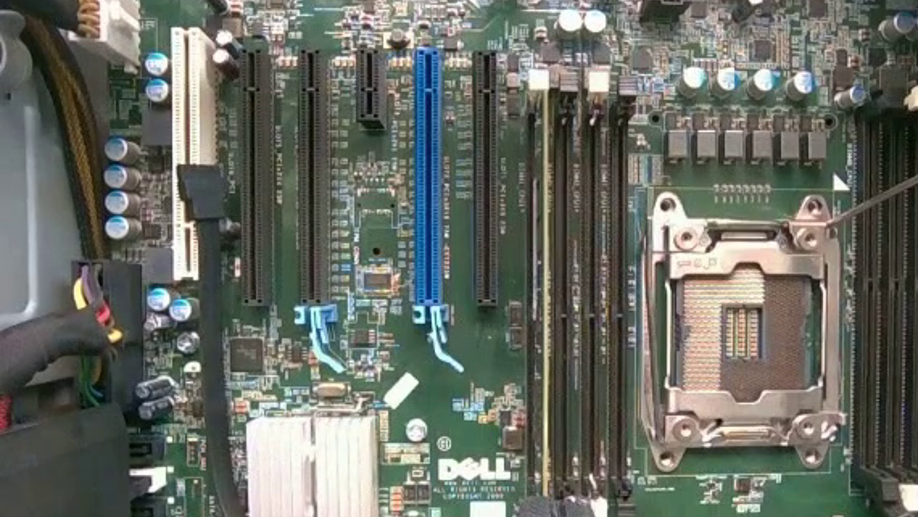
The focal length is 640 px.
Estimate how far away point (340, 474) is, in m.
0.22
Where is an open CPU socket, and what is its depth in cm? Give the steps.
Pixel: (741, 322)
Opposite edges: (742, 221), (742, 446)
Apparent size = 446 - 221 = 225 px
True size ≈ 8.4 cm
Depth = focal length * true size / apparent size = 640 * 8.4 / 225 = 23.9 cm
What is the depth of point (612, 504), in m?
0.23
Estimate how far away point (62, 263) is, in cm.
21.4
